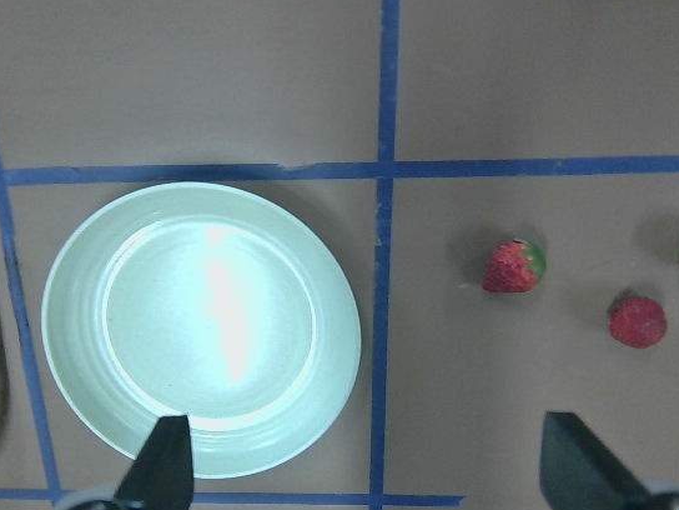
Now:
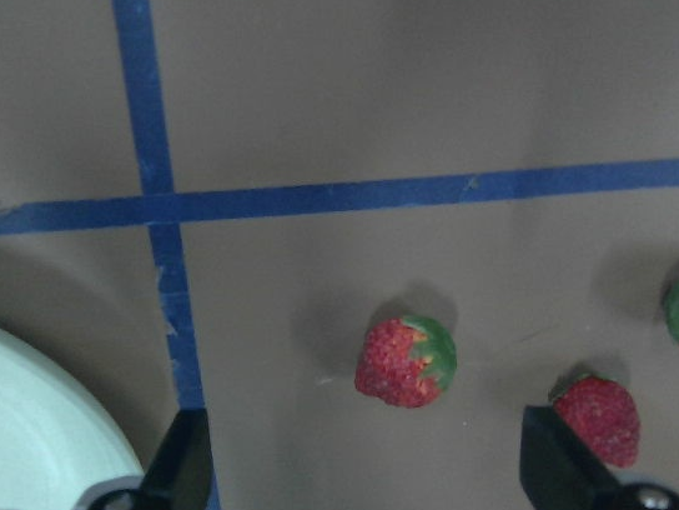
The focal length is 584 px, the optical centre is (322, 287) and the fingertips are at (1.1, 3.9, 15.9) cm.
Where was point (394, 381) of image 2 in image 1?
[509, 270]
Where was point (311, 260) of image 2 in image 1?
[463, 205]
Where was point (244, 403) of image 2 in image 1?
[412, 294]
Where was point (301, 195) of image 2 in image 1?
[461, 166]
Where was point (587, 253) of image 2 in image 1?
[631, 212]
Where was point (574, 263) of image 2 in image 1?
[623, 218]
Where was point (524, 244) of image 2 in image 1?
[591, 203]
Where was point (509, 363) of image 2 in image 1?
[581, 283]
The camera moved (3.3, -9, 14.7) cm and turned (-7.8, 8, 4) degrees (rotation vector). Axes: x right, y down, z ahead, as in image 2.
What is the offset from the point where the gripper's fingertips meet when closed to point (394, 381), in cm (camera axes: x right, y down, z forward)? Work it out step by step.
Match in image 1: (509, 270)
Lens distortion: small
Corrected for the turn = (509, 270) rotated by (7.8, -8, -4) degrees = (420, 181)
Parallax in y = 181 - 381 = -200 px
Pixels from centre = 181 - 287 = -106 px
Depth = (focal length × move down - pixels from centre × move ahead) / parallax = (584 × (-9) - (-106) × 14.7) / (-200) = (-5256 - (-1558.2)) / (-200) = -3697.8 / (-200) = 18.5 cm
Right of the camera = (x - centre x) × depth / focal length = (394 - 322) × 18.5 / 584 = 2.3 cm
Down from the camera = (y - centre y) × depth / focal length = (381 - 287) × 18.5 / 584 = 3.0 cm
Offset = (right, down, depth) - fingertips = (2.3, 3.0, 18.5) - (1.1, 3.9, 15.9) = (1.2, -0.9, 2.6) cm
Between the fingers? no
